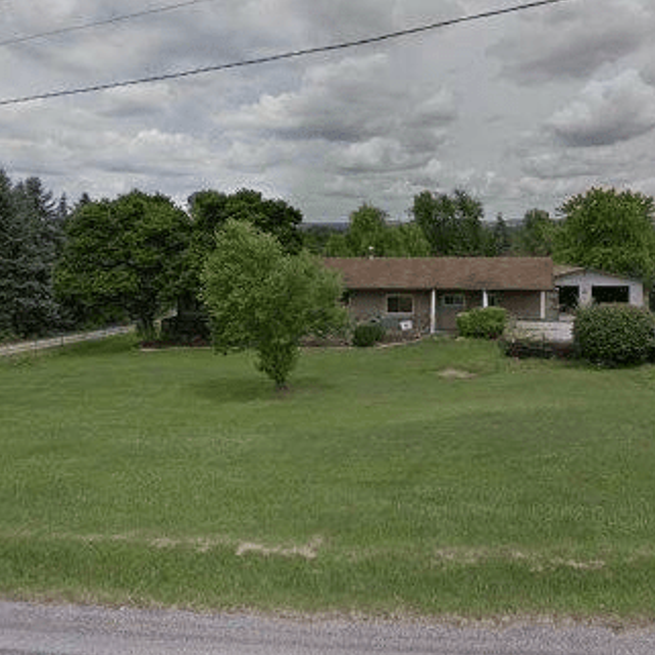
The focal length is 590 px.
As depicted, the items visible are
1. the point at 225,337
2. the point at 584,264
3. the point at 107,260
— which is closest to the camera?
the point at 225,337

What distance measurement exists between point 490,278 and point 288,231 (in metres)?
13.0

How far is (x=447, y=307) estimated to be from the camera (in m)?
34.6

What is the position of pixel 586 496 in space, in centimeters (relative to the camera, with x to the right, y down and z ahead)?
(316, 201, 707)

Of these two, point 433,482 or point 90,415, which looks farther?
point 90,415

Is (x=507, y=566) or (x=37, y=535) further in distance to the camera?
(x=37, y=535)

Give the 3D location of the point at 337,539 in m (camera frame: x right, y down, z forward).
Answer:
(0.18, 2.13, 6.55)

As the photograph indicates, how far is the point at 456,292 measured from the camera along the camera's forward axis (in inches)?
1357

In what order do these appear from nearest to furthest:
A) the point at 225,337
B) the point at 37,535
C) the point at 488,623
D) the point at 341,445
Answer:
the point at 488,623 → the point at 37,535 → the point at 341,445 → the point at 225,337

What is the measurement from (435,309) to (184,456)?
1019 inches

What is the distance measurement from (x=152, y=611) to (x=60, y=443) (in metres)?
7.09

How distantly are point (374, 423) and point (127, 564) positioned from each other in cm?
699

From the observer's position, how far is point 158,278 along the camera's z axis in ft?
123

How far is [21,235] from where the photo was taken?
4186 cm

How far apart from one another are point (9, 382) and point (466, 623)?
24210mm

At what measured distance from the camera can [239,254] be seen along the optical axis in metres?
19.5

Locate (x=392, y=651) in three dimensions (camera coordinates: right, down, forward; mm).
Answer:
(532, 2304, 4651)

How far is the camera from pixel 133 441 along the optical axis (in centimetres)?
1182

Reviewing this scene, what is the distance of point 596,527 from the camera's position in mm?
6262

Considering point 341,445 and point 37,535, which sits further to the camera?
point 341,445

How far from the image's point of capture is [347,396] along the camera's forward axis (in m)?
18.2

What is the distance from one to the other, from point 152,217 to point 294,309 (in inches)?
856

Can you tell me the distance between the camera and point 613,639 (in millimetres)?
4499
